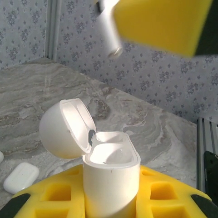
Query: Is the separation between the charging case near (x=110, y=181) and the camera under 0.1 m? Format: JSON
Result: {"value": true}
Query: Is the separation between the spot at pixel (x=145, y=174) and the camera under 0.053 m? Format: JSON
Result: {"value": false}
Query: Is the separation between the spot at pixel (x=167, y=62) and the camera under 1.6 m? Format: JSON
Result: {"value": true}
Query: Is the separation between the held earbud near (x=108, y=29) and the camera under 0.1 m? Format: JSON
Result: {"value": true}
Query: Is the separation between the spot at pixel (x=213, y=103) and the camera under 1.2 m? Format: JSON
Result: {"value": true}
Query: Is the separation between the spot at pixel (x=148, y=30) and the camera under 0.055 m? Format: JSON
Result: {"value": false}
